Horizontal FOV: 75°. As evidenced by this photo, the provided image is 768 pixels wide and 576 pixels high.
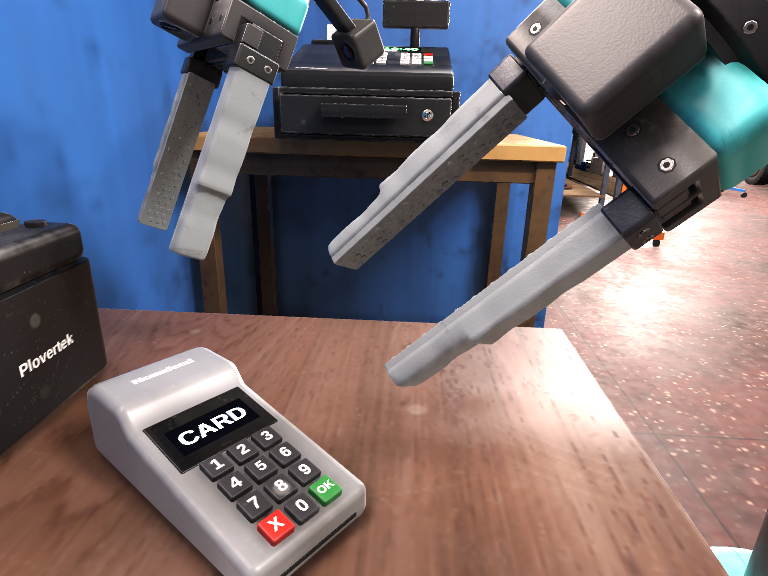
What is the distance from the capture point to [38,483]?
0.298m

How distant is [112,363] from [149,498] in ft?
0.649

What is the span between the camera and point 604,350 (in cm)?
212.9

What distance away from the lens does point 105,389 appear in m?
0.300

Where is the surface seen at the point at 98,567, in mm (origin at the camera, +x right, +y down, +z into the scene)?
(-140, 137, 246)

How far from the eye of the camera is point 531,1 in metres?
1.470

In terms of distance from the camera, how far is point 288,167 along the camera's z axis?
3.724ft

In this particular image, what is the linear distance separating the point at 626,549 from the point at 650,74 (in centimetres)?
24.2

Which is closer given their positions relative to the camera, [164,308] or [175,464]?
[175,464]

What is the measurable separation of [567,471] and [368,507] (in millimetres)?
131

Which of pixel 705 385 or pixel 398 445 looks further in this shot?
pixel 705 385

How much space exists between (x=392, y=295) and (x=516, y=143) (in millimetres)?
819

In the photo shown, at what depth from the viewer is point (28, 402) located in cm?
33.1

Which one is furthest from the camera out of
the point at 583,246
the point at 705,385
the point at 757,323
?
the point at 757,323

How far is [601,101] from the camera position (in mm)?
134

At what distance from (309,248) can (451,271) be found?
19.95 inches

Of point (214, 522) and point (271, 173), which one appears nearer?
point (214, 522)

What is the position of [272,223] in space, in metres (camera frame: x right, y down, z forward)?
(-0.380, -0.220, 1.701)

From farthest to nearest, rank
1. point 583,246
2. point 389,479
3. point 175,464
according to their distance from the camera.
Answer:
point 389,479 → point 175,464 → point 583,246

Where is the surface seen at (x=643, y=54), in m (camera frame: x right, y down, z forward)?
(0.067, -0.060, 0.129)

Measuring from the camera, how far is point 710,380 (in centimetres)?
190.9

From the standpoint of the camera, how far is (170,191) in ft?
1.059

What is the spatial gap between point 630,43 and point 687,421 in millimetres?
1853
